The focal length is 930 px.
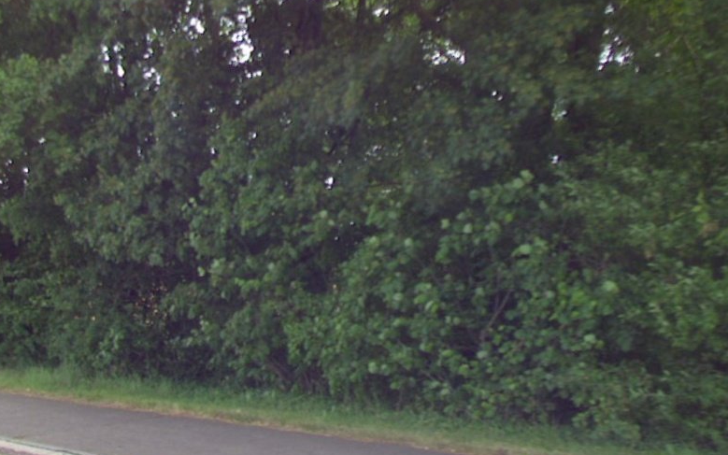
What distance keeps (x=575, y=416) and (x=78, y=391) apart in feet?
19.2

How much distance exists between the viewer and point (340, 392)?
34.9 ft

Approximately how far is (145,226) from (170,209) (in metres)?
0.37

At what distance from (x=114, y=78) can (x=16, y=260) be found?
4.92 metres

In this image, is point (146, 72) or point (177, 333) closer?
point (146, 72)

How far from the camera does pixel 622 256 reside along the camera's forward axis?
8.87 meters

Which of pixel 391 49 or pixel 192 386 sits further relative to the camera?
pixel 192 386

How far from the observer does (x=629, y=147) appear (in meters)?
8.66

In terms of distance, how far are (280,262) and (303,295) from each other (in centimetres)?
60

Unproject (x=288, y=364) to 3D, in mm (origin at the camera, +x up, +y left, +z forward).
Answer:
(-1696, 972, 11787)

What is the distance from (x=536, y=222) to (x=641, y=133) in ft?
4.40

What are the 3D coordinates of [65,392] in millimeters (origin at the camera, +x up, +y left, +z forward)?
(-1969, 3647, 10989)

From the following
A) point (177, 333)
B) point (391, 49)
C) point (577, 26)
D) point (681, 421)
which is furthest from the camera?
point (177, 333)

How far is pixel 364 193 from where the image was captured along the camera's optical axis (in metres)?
9.81

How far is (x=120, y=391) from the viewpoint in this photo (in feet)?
40.3

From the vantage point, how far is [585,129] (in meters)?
10.2

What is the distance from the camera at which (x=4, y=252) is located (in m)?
15.9

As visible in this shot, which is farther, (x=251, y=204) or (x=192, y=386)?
(x=192, y=386)

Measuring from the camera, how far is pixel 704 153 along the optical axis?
8832mm

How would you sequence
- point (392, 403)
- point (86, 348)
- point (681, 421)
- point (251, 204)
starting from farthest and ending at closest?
point (86, 348) → point (392, 403) → point (251, 204) → point (681, 421)

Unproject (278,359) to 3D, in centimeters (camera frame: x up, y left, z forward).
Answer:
(-163, 110, 1179)

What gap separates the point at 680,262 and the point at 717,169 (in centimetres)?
120

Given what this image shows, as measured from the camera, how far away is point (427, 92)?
10.2 m
